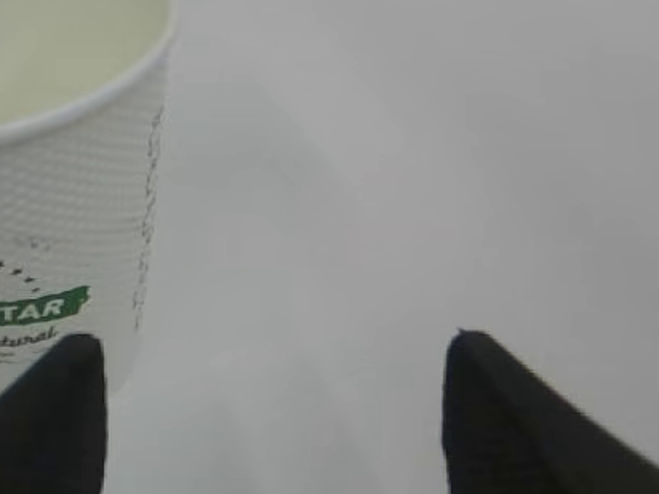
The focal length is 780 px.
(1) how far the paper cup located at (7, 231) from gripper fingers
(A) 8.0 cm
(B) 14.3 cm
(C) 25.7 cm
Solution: A
